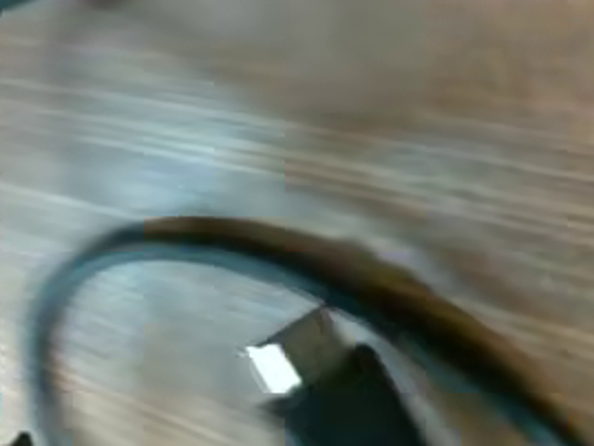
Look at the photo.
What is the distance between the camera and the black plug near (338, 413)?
roughly 11.3 centimeters
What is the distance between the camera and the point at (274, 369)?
roughly 11.5 centimeters
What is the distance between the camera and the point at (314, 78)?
roughly 10.5 centimeters
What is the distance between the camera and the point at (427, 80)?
roughly 9.7 centimeters
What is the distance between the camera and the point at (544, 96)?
roughly 9.1 centimeters
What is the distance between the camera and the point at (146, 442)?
roughly 17.9 centimeters
